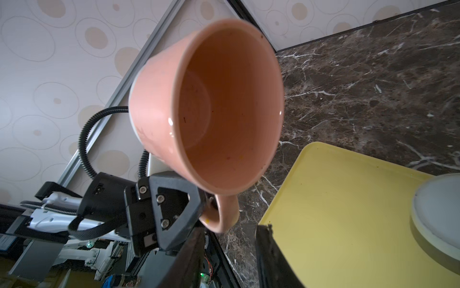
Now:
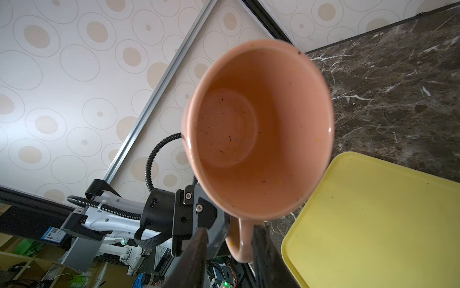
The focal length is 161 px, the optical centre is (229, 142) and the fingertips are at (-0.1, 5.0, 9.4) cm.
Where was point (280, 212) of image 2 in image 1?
[246, 183]
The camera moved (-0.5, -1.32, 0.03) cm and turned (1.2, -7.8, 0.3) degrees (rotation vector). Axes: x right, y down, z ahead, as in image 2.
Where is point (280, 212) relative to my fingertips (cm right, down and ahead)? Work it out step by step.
Match in image 1: (246, 183)
Lens distortion: small
Corrected for the turn = (246, 183) rotated by (-1.2, 7.8, -0.3) degrees = (269, 188)
Parallax in y = 188 - 212 = -24 px
Pixels from centre = 188 - 142 = 46 px
Depth = (focal length * move down - pixels from centre * move ahead) / parallax = (161 * (-1.32) - 46 * 0.03) / (-24) = (-212.52 - 1.38) / (-24) = -213.9 / (-24) = 8.9 cm
Right of the camera: about 2.8 cm
Down from the camera: about 3.6 cm
From the fingertips = (right, down, depth) - fingertips = (2.8, 3.6, 8.9) - (-0.1, 5.0, 9.4) = (2.9, -1.4, -0.5) cm
Between the fingers? maybe
